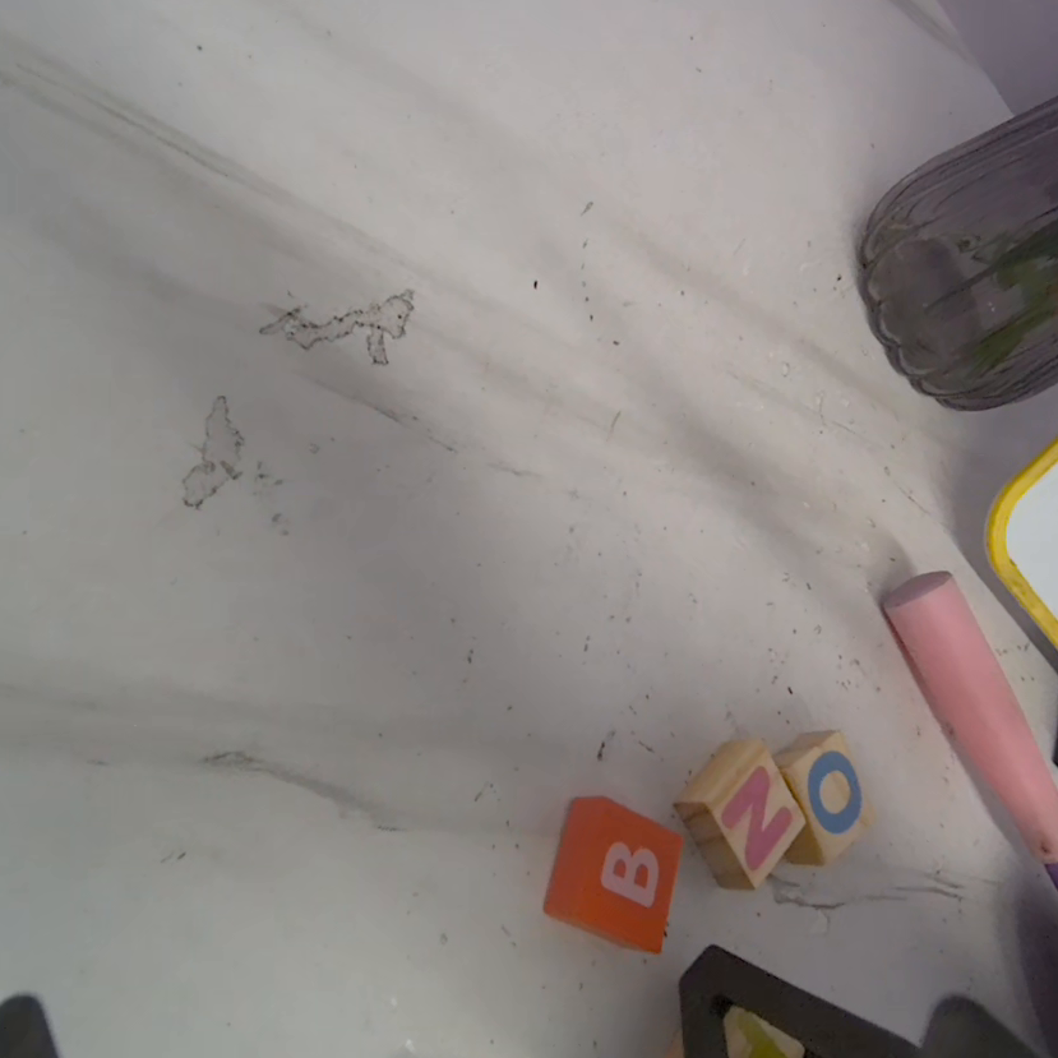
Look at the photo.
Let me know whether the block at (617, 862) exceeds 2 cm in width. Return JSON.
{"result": true}
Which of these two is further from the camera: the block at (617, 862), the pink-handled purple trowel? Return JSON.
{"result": "pink-handled purple trowel"}
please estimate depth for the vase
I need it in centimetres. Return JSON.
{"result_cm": 32.8}
